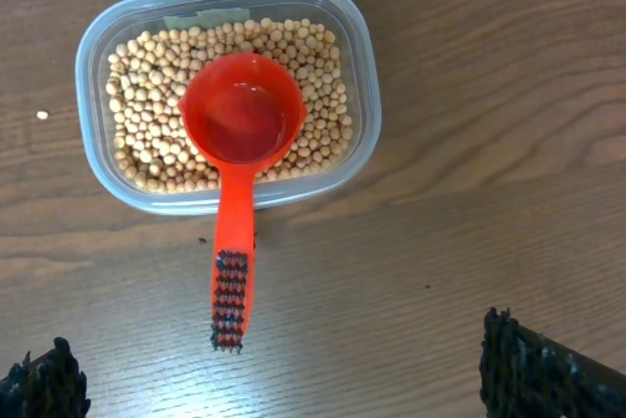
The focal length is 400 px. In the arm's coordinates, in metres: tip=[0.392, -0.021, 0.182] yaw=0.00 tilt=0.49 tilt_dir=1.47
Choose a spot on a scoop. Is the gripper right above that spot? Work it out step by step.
Scoop: pixel (241, 106)
Spot straight below the gripper: (256, 304)
Error right in the picture: about -0.009 m
Error up in the picture: about 0.107 m
Picture right, in the arm's axes = (cos(yaw), sin(yaw)) = (cos(0.00), sin(0.00)) = (1.000, 0.000)
Picture up, in the arm's axes = (-sin(yaw), cos(yaw)) = (0.000, 1.000)
Move = error right * picture right + error up * picture up = -0.009 * (1.000, 0.000) + 0.107 * (0.000, 1.000) = (-0.009, 0.107) m
Target = tip + move = (0.392, -0.021) + (-0.009, 0.107) = (0.383, 0.086) m
Length of the move = sqrt((-0.009)^2 + 0.107^2) = 0.107 m
Lined up (within 0.02 m)? 0.107 >= 0.02, so no
